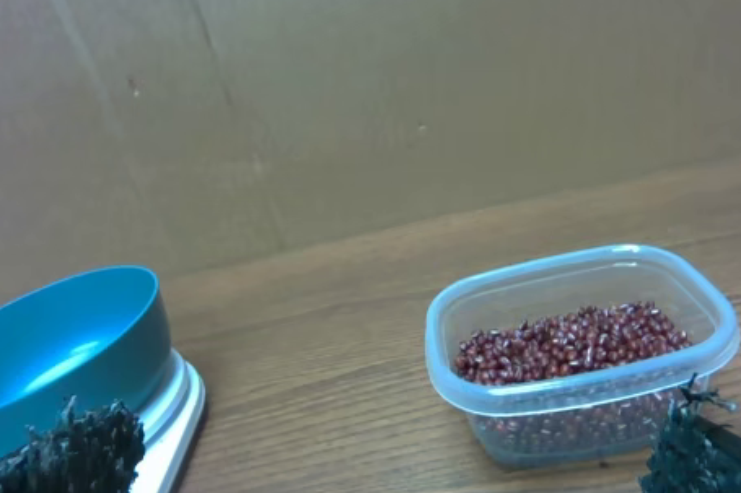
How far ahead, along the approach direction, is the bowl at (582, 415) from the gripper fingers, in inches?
5.1 inches

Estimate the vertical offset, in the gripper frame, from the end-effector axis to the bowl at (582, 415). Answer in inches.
4.6 inches down

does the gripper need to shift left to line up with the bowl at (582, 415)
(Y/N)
N

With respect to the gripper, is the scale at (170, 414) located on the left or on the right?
left

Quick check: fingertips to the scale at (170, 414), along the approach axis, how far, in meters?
0.207 meters

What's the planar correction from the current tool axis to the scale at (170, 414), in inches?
6.4 inches to the left, 7.4 inches down

